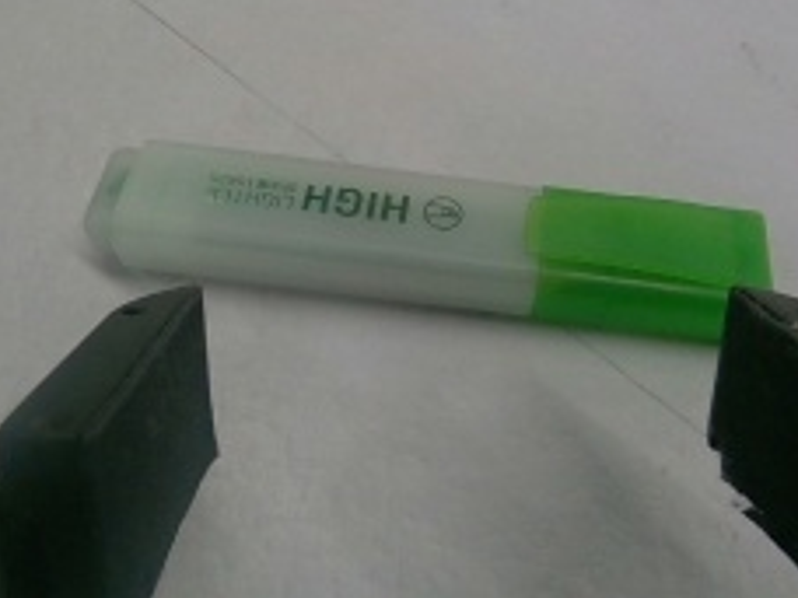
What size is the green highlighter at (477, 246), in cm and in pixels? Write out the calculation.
Real size ~ 12.1 cm
Edges: (94, 201), (772, 281)
Size in the image = sqrt((772 - 94)**2 + (281 - 201)**2) = 683 px
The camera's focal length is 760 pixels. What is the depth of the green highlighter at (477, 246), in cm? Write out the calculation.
Depth = focal length * real size / size in the image = 760 * 12.1 / 683 = 13.5 cm
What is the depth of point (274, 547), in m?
0.119
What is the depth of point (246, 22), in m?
0.182
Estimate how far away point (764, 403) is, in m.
0.087
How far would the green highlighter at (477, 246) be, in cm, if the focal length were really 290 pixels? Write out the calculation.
Depth = focal length * real size / size in the image = 290 * 12.1 / 683 = 5.1 cm
